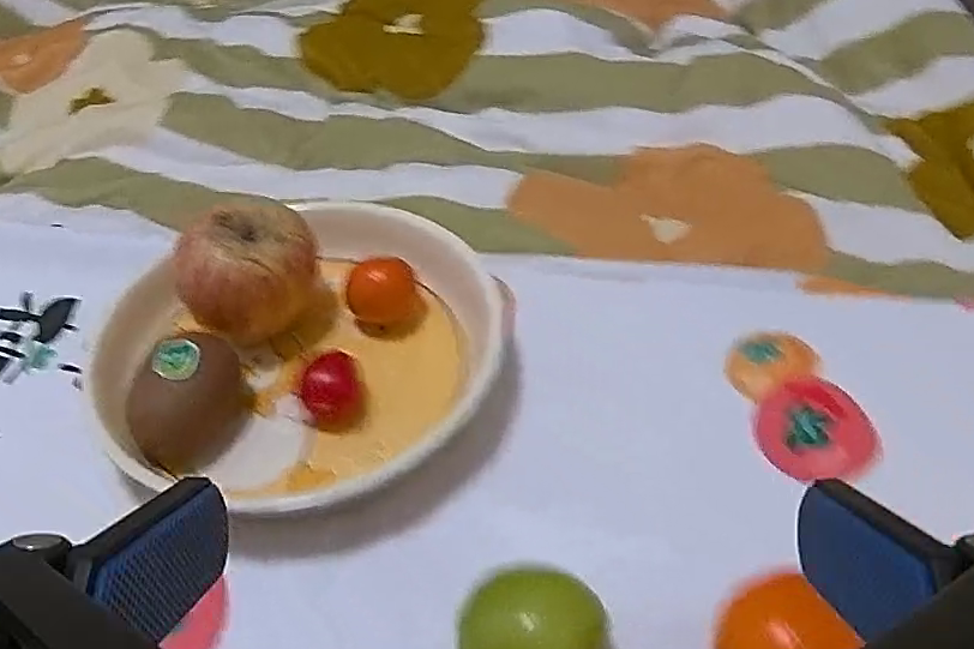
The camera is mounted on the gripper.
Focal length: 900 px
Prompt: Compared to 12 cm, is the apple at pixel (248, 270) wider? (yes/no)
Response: No

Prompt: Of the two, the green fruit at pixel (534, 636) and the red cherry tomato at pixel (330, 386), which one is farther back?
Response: red cherry tomato

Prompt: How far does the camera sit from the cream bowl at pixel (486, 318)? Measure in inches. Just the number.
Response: 15.9

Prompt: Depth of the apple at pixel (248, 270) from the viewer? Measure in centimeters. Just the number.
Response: 39.0

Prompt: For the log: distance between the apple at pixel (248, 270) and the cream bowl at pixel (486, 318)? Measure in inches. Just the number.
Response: 4.3

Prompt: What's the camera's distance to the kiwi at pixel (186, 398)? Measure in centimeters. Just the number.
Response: 35.8

